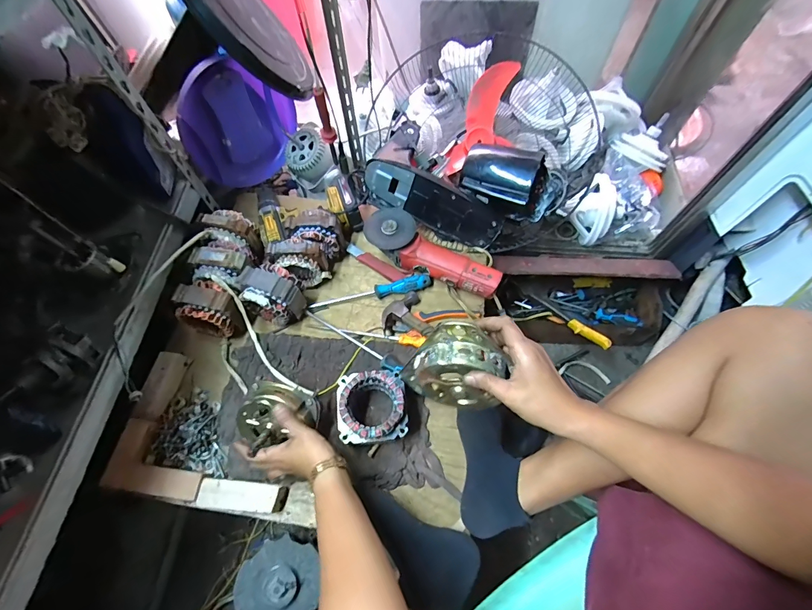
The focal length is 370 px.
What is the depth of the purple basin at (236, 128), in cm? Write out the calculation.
Opposite edges: (226, 54), (227, 187)
Actual span across the view ~ 29.7 cm
Apparent span = sqrt((227 - 226)**2 + (187 - 54)**2) = 133 px
Depth = focal length * actual span / apparent span = 370 * 29.7 / 133 = 82.6 cm
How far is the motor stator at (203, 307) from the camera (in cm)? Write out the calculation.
Opposite edges: (171, 298), (234, 319)
Actual span across the view ~ 12.6 cm
Apparent span = sqrt((234 - 171)**2 + (319 - 298)**2) = 66 px
Depth = focal length * actual span / apparent span = 370 * 12.6 / 66 = 70.6 cm
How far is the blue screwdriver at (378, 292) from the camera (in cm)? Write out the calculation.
Opposite edges: (313, 311), (429, 276)
Actual span across the view ~ 24.8 cm
Apparent span = sqrt((429 - 313)**2 + (311 - 276)**2) = 121 px
Depth = focal length * actual span / apparent span = 370 * 24.8 / 121 = 75.8 cm
